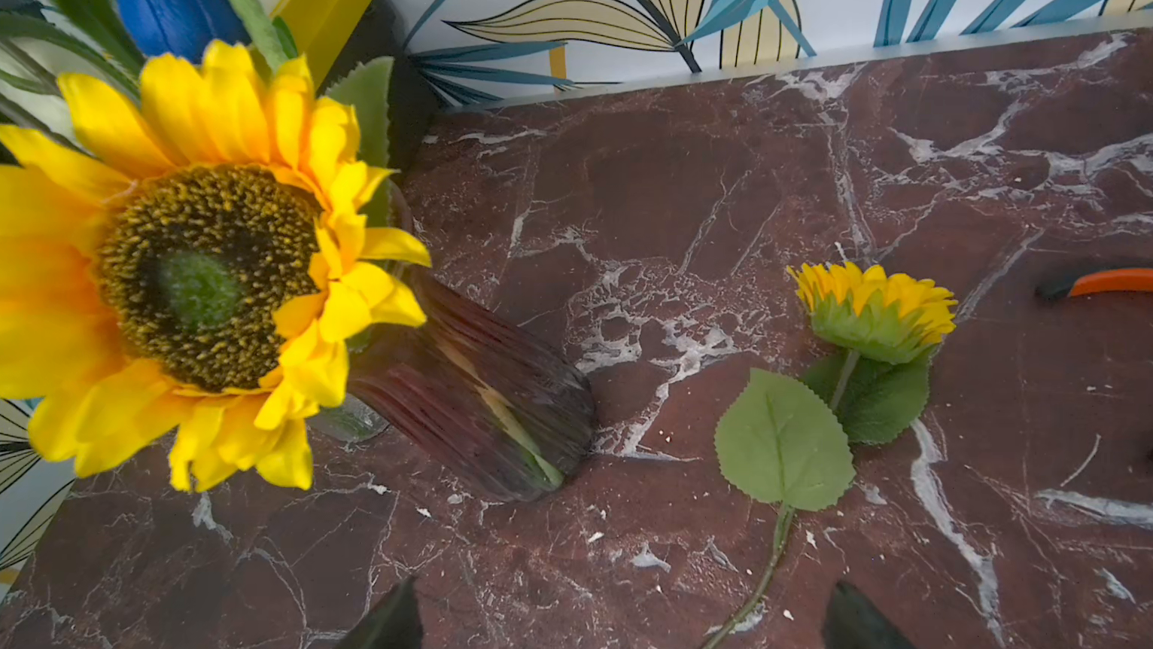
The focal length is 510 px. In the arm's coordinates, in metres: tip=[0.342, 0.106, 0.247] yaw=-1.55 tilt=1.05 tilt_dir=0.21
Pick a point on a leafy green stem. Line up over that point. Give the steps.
Leafy green stem: pixel (788, 511)
Where the gripper would land: (749, 640)
Error right in the picture ≈ 0.031 m
Error up in the picture ≈ 0.060 m
Picture right, in the arm's axes = (cos(yaw), sin(yaw)) = (cos(-1.55), sin(-1.55)) = (0.021, -1.000)
Picture up, in the arm's axes = (-sin(yaw), cos(yaw)) = (1.000, 0.021)
Move = error right * picture right + error up * picture up = 0.031 * (0.021, -1.000) + 0.060 * (1.000, 0.021) = (0.061, -0.030) m
Target = tip + move = (0.342, 0.106) + (0.061, -0.030) = (0.403, 0.076) m
Length of the move = sqrt(0.061^2 + (-0.030)^2) = 0.068 m
Already lined up (within 0.02 m)? 0.068 >= 0.02, so no
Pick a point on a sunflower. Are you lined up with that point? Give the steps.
Sunflower: pixel (156, 285)
Where the gripper would land: (749, 640)
Error right in the picture ≈ -0.105 m
Error up in the picture ≈ 0.063 m
Picture right, in the arm's axes = (cos(yaw), sin(yaw)) = (cos(-1.55), sin(-1.55)) = (0.021, -1.000)
Picture up, in the arm's axes = (-sin(yaw), cos(yaw)) = (1.000, 0.021)
Move = error right * picture right + error up * picture up = -0.105 * (0.021, -1.000) + 0.063 * (1.000, 0.021) = (0.061, 0.106) m
Target = tip + move = (0.342, 0.106) + (0.061, 0.106) = (0.403, 0.212) m
Length of the move = sqrt(0.061^2 + 0.106^2) = 0.122 m
Lined up (within 0.02 m)? 0.122 >= 0.02, so no
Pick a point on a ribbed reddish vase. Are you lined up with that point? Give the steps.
Ribbed reddish vase: pixel (466, 383)
Where the gripper would land: (749, 640)
Error right in the picture ≈ -0.117 m
Error up in the picture ≈ 0.103 m
Picture right, in the arm's axes = (cos(yaw), sin(yaw)) = (cos(-1.55), sin(-1.55)) = (0.021, -1.000)
Picture up, in the arm's axes = (-sin(yaw), cos(yaw)) = (1.000, 0.021)
Move = error right * picture right + error up * picture up = -0.117 * (0.021, -1.000) + 0.103 * (1.000, 0.021) = (0.101, 0.119) m
Target = tip + move = (0.342, 0.106) + (0.101, 0.119) = (0.443, 0.225) m
Length of the move = sqrt(0.101^2 + 0.119^2) = 0.156 m
Lined up (within 0.02 m)? 0.156 >= 0.02, so no
